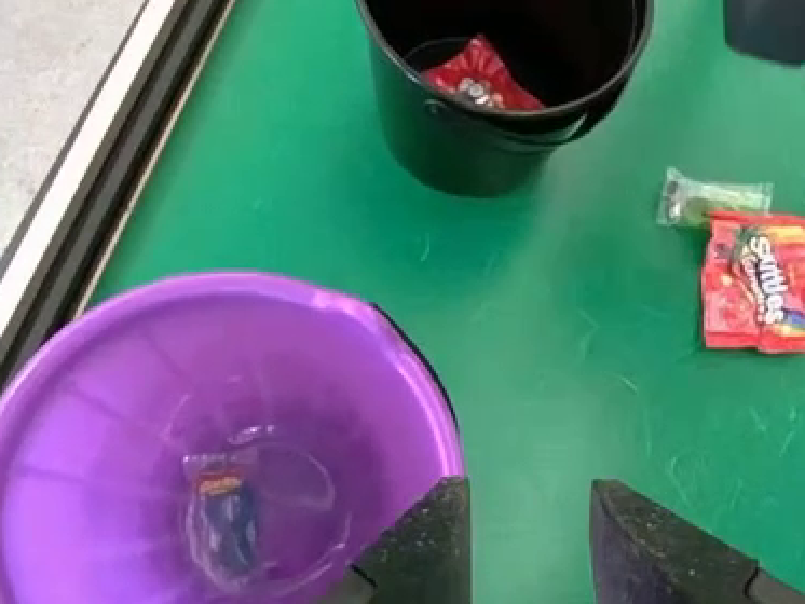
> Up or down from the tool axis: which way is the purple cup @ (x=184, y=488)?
down
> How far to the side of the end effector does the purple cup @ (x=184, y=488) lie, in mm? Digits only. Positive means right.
-156
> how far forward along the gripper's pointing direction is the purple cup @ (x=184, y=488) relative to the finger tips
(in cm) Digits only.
21.7
